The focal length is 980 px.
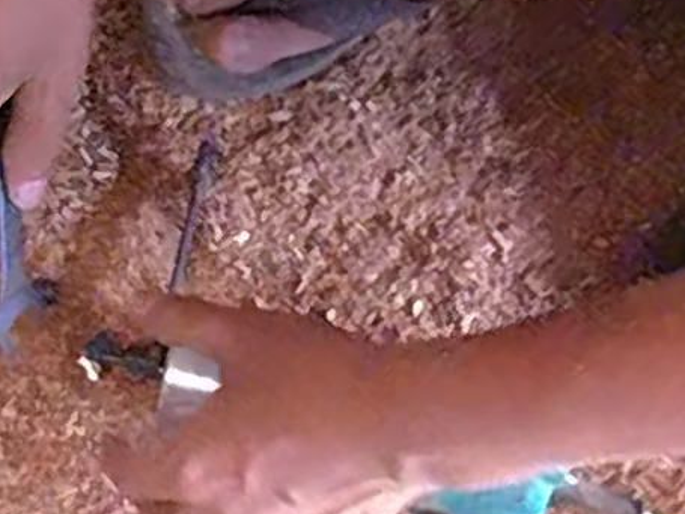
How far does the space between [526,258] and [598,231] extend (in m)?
0.038

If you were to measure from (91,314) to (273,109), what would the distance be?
0.475ft

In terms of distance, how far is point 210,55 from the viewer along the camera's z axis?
493mm

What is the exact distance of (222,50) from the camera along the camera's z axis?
0.493 m

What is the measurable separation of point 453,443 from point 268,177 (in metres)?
0.227

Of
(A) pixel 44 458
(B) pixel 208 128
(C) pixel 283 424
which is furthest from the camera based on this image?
(B) pixel 208 128

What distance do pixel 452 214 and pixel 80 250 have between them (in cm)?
19.6

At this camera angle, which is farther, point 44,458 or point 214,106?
point 214,106

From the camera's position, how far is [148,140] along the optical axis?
19.89 inches

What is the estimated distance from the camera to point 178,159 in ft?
1.661

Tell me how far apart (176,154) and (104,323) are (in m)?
0.096

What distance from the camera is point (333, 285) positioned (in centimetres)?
51.4

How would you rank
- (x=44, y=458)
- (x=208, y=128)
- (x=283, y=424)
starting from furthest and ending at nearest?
(x=208, y=128) > (x=44, y=458) > (x=283, y=424)

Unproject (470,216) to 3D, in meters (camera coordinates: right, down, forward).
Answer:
(0.065, -0.022, 0.535)

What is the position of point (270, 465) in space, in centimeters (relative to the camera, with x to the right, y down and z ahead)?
(-2.6, 7.4, 35.3)

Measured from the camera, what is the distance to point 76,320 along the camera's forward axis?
485 millimetres

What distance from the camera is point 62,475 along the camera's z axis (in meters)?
0.464

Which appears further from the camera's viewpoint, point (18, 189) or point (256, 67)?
point (256, 67)

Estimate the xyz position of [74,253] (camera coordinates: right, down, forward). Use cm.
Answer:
(-13.8, -0.1, 49.3)

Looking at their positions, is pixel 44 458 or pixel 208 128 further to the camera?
pixel 208 128

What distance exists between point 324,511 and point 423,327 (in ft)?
0.560

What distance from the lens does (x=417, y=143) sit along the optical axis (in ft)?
1.778

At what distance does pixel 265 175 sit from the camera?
0.517 m
